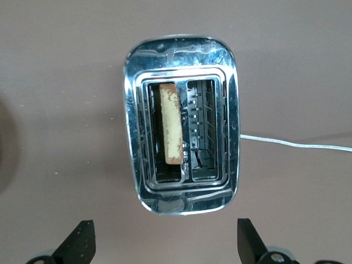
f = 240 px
The additional distance from the camera to the point at <304, 104>, beyond the cream-and-chrome toaster at <182, 123>, is 18 centimeters.
The z-distance from the camera to the point at <42, 186> is 53 centimeters.
Between the cream-and-chrome toaster at <182, 123> and the point at <126, 38>, the distance is 25 centimeters.
The camera is separated from the point at <126, 38> by 47 centimeters.
Of the point at <133, 65> and the point at <24, 150>, the one with the larger depth is the point at <24, 150>.
